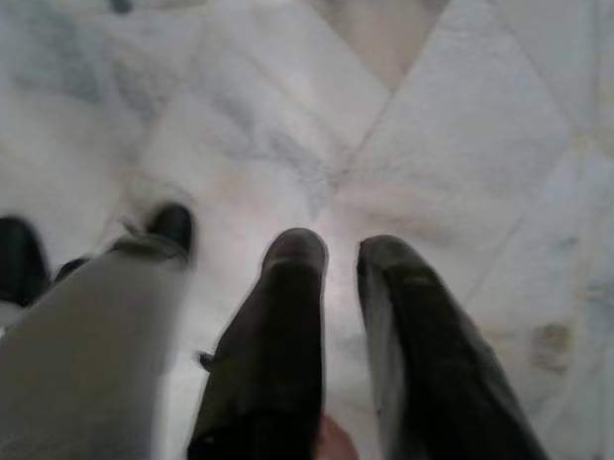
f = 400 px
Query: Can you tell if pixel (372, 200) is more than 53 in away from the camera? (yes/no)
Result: No.
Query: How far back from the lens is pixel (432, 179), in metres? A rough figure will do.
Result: 0.64 m.
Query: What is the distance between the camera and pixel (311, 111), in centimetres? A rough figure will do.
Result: 60 cm.
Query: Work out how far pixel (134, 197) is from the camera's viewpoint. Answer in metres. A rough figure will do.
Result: 0.59 m.
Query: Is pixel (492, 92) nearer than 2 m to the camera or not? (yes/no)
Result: Yes.
